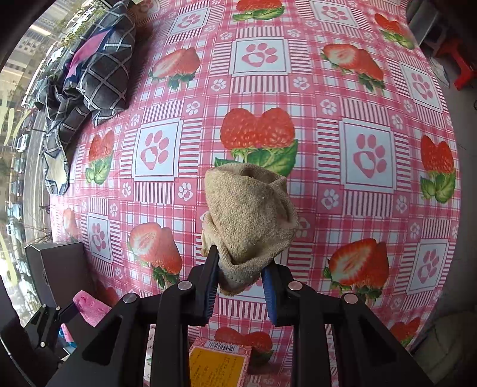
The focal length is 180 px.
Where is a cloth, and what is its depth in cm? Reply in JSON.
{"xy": [247, 214], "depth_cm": 9.2}
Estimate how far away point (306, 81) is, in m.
0.162
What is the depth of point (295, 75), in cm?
16.3
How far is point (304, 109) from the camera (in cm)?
16.4
